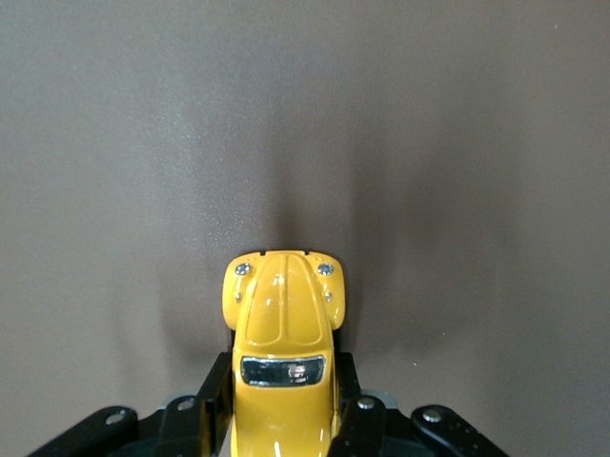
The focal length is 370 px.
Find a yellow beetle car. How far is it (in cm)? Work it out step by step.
Location: (282, 295)
Opposite edges: (233, 353), (334, 353)
Size in the image = 334 − 233 = 101 px
Physical size ≈ 3.6 cm
Depth = focal length × physical size / size in the image = 370 × 3.6 / 101 = 13.2 cm
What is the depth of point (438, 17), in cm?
13.9
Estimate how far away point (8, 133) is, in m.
0.141
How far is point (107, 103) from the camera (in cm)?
14.0
